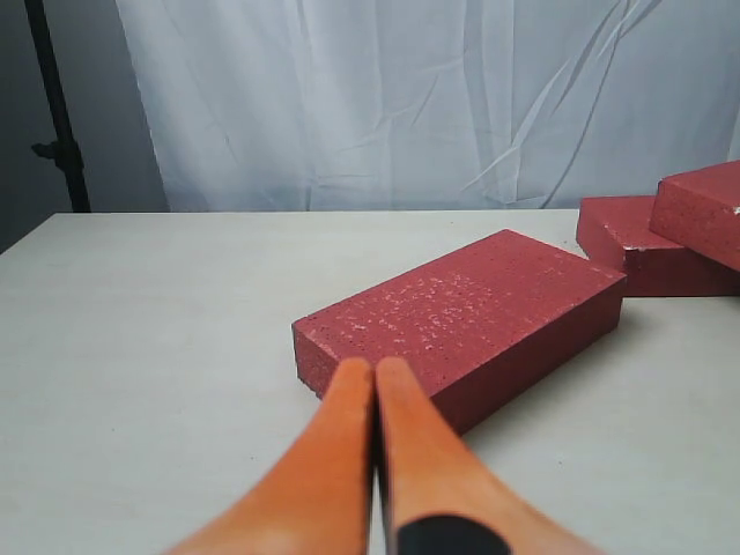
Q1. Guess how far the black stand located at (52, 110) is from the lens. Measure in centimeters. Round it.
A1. About 71 centimeters from the camera.

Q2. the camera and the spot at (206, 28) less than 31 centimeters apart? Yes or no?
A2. No.

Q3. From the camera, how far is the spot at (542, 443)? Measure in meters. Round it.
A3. Close to 0.37 meters.

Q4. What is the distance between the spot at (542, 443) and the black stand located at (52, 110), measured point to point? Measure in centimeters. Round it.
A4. I'd say 67 centimeters.

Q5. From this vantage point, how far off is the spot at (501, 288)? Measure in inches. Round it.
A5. Somewhere near 17 inches.

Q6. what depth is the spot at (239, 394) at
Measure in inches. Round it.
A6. About 16 inches from the camera.

